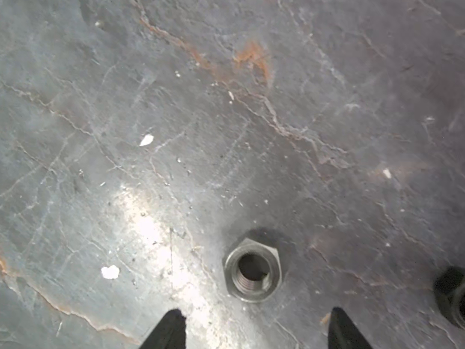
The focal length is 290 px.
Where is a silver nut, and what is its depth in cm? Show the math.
Position in the image: (253, 272)
Edges: (242, 299), (262, 243)
Apparent size = √((262 - 242)² + (299 - 243)²) = 59 px
Real size ≈ 2.6 cm
Distance = focal length · real size / apparent size = 290 · 2.6 / 59 = 12.8 cm
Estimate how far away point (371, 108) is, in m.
0.125
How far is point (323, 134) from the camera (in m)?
0.126
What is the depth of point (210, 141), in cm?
12.9
